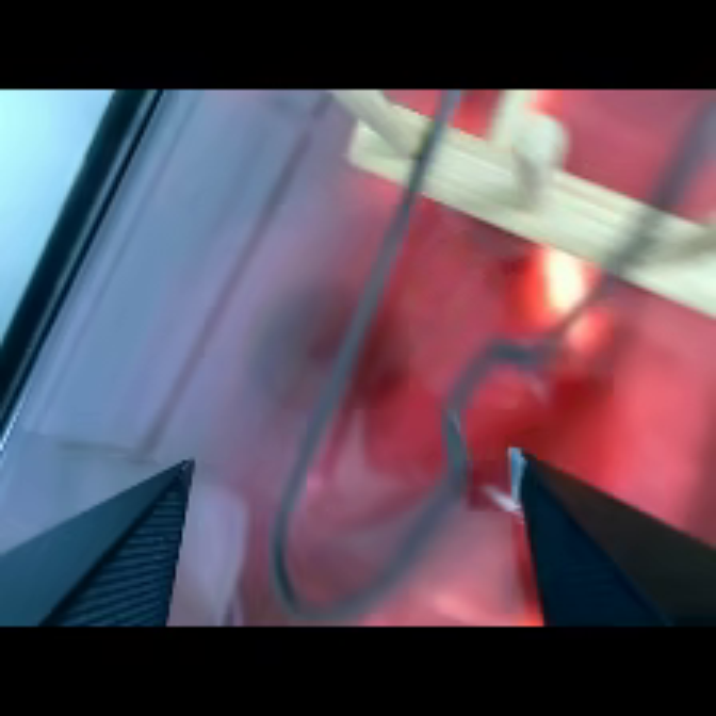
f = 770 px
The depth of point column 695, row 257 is 21 cm.
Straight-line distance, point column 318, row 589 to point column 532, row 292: 12 cm.
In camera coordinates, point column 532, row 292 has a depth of 23 cm.
